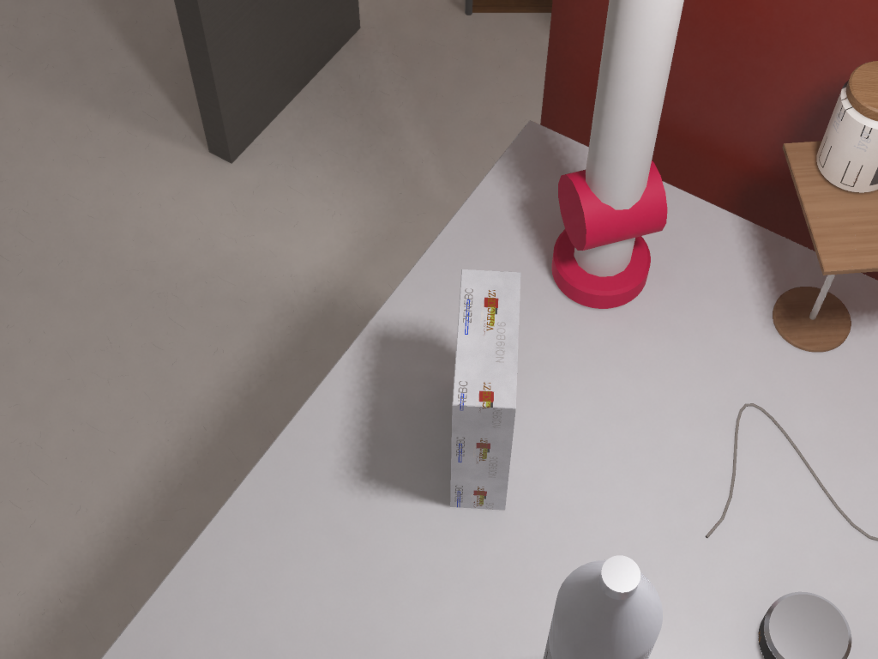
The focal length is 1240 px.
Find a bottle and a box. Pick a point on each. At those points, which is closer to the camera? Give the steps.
Bottle: pixel (605, 613), depth ~ 97.2 cm
Box: pixel (484, 388), depth ~ 114.9 cm
Compare the depths: 97.2 < 114.9
Answer: bottle
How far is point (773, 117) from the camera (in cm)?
146.5
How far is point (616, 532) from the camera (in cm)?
130.8
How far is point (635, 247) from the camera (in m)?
1.469
